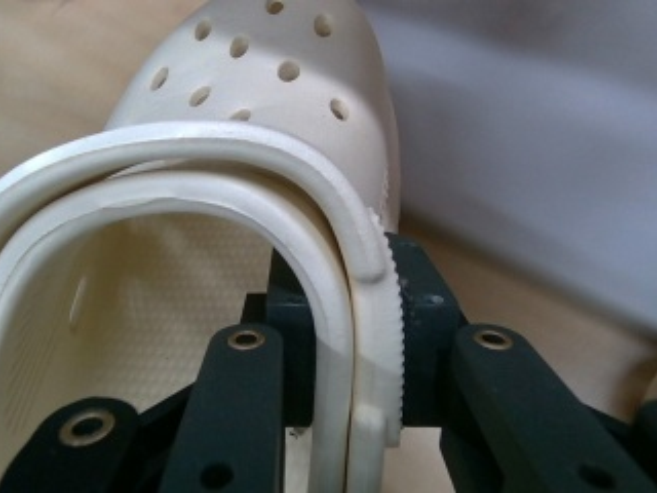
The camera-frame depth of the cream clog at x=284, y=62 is 13cm.
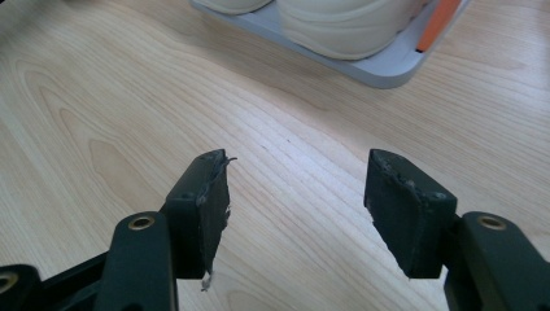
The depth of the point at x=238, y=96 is 22cm.
